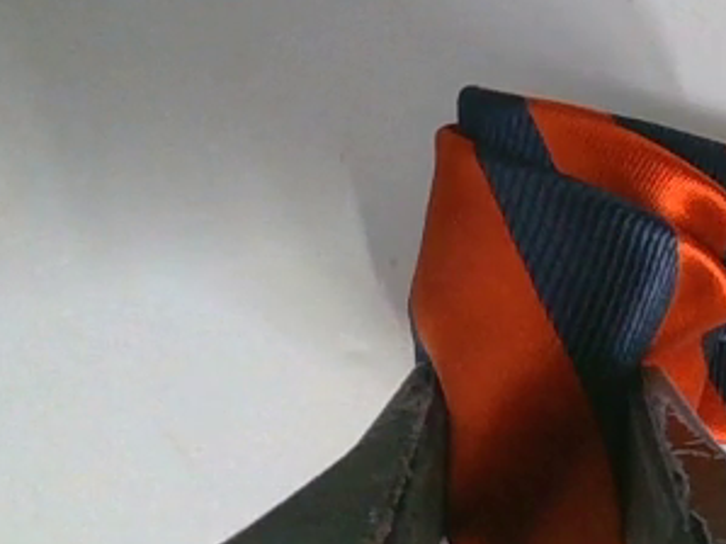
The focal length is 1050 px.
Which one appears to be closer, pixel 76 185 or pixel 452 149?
pixel 452 149

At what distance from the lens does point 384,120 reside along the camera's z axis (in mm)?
178

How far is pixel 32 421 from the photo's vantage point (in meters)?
0.179

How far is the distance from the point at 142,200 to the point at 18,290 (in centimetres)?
2.3

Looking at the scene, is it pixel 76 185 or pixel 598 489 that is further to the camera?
pixel 76 185

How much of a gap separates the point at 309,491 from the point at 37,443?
92 mm

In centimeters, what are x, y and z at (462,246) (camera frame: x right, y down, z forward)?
(1.2, -0.3, 12.7)

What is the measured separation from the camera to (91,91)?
174mm

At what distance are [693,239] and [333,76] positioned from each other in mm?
73

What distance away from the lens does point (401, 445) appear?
0.110 m

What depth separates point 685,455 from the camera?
103 millimetres

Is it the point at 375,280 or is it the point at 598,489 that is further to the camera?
the point at 375,280

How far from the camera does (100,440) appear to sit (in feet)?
0.591

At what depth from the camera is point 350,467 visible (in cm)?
10.6

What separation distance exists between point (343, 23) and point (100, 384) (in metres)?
0.071

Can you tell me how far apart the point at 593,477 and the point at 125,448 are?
0.087 meters

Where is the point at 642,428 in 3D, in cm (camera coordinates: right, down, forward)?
(3.2, 1.8, 11.8)

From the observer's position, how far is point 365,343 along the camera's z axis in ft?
0.595

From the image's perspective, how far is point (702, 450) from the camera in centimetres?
10.3

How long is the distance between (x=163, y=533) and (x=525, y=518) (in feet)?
0.259

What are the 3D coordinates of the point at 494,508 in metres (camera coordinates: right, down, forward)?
(0.016, 0.028, 0.125)
